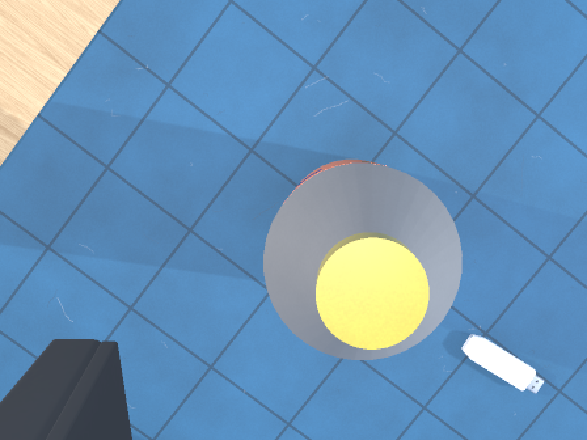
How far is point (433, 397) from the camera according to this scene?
0.354m

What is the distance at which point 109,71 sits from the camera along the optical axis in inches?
13.62

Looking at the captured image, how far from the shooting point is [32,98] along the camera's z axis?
1.005 metres

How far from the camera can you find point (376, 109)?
13.45 inches

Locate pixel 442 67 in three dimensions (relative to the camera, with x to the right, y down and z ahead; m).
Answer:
(0.071, -0.073, 0.338)

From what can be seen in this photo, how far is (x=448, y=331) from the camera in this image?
0.351 meters

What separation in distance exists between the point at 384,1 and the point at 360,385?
188mm

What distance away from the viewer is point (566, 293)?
0.346 m

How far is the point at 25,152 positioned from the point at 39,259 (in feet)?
0.171

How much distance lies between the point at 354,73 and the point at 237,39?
5.7 cm

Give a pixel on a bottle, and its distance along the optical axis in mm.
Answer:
(362, 267), 185 mm

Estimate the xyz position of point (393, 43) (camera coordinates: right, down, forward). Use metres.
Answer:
(0.048, -0.083, 0.338)

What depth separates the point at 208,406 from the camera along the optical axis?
1.181 ft

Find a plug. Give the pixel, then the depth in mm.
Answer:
(502,363), 344 mm

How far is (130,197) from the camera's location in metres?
0.351
